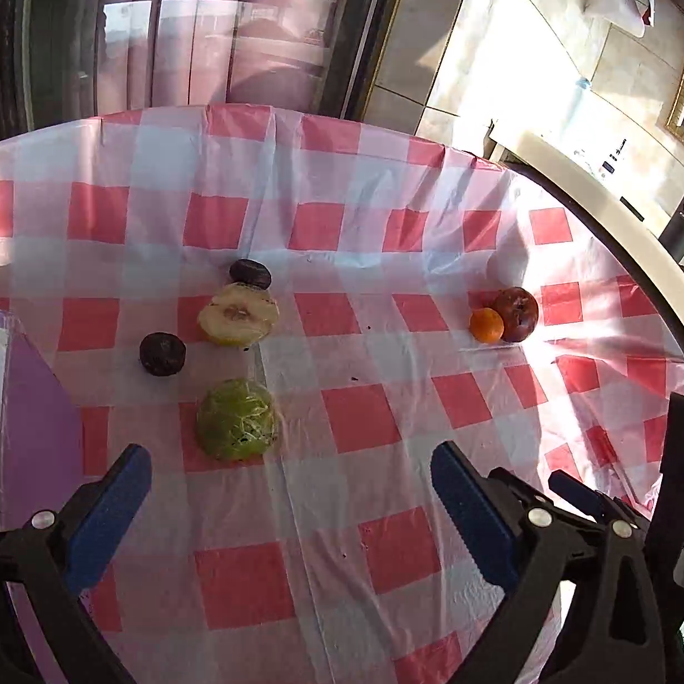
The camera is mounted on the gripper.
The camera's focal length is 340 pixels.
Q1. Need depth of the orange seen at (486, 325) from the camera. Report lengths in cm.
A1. I'd estimate 33.6 centimetres.

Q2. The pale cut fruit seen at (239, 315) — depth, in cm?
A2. Roughly 27.3 centimetres from the viewpoint.

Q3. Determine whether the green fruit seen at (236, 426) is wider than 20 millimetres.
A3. yes

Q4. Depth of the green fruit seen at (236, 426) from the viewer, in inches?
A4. Around 8.5 inches.

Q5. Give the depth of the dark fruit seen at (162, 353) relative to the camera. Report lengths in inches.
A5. Close to 9.5 inches.

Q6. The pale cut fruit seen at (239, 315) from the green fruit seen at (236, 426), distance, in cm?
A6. Around 9.6 centimetres.

